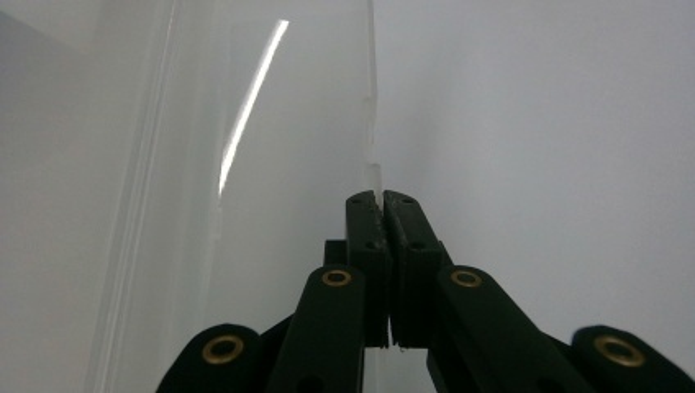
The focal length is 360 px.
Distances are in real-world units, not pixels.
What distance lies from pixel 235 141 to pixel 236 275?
0.244ft

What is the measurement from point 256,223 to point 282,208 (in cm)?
1.5

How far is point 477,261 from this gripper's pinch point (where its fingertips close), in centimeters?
6.3

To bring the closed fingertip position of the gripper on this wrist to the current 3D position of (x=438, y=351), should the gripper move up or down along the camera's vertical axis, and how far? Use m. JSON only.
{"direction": "down", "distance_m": 0.025}

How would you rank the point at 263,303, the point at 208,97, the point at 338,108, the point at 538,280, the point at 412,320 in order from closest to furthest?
1. the point at 412,320
2. the point at 538,280
3. the point at 263,303
4. the point at 338,108
5. the point at 208,97

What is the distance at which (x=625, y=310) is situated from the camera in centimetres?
13.5

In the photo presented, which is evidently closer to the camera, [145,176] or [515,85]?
[515,85]

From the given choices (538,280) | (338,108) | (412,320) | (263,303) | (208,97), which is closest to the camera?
(412,320)

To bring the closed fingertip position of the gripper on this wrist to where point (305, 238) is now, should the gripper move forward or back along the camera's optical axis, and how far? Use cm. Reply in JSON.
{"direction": "forward", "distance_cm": 5.8}

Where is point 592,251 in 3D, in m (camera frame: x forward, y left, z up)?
(0.144, -0.100, -0.022)

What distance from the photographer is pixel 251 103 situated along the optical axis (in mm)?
204

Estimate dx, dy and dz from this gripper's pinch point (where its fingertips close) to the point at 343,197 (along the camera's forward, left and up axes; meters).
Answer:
(0.062, 0.012, 0.007)

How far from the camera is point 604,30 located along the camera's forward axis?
177 millimetres

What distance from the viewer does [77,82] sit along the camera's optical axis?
9.42 inches

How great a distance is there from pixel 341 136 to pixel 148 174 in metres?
0.113

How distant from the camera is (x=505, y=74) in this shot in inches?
7.04

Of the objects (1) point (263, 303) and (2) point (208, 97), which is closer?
(1) point (263, 303)

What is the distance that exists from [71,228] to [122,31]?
5.63 inches

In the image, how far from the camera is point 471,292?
0.068 m

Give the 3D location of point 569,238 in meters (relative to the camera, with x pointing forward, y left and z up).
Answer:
(0.147, -0.092, -0.017)

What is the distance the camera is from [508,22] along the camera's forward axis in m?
0.189

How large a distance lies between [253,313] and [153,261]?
63mm

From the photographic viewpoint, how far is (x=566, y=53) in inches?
6.96

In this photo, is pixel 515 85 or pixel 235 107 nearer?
pixel 515 85

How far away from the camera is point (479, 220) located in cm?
15.7

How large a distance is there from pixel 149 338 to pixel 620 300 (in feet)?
0.672

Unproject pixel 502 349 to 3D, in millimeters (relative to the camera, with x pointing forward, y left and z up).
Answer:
(54, -24, -23)
